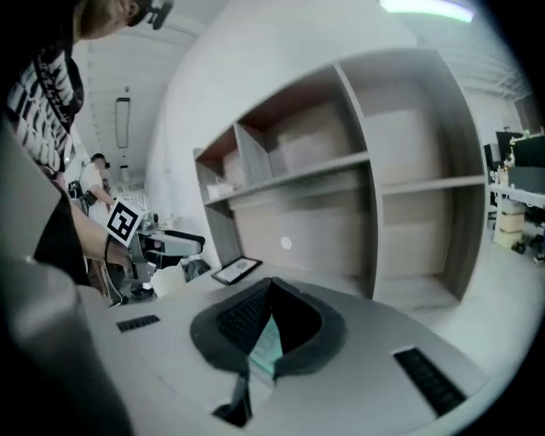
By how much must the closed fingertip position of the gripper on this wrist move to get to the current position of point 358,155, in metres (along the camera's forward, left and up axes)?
(0.087, -0.164, 0.164)

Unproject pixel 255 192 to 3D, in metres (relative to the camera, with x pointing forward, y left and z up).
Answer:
(0.494, 0.067, 0.096)

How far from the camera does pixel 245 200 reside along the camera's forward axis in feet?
1.817

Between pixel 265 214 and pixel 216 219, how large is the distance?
0.828ft

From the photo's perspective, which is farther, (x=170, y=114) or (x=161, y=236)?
(x=170, y=114)

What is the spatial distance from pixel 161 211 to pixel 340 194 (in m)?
2.635

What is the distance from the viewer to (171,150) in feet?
3.354

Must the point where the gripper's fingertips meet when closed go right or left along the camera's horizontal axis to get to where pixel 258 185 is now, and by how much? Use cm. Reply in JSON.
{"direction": "left", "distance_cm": 3.0}

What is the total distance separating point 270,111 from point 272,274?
57.0 centimetres

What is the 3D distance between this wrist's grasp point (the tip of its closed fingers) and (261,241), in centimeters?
47.0

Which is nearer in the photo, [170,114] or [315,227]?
[315,227]

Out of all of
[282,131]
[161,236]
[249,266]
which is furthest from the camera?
[249,266]

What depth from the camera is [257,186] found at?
0.339m

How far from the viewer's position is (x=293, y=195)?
41.9 cm

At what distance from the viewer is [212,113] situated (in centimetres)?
56.7

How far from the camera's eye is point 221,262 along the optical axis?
0.598 meters

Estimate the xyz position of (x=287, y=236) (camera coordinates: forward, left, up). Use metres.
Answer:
(0.483, -0.058, -0.075)

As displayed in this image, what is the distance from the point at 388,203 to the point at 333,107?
311 mm

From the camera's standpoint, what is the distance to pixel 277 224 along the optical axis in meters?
0.497

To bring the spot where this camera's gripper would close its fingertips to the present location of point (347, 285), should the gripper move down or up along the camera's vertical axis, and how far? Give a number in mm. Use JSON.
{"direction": "down", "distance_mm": 158}

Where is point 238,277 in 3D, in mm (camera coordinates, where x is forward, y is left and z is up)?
(501, 140, -255)

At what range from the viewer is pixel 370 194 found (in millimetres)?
275

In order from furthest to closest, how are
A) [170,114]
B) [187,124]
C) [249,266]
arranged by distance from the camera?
[170,114]
[187,124]
[249,266]

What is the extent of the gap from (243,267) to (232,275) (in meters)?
0.062

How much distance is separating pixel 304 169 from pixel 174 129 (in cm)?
137.9

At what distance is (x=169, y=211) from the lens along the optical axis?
1475 mm
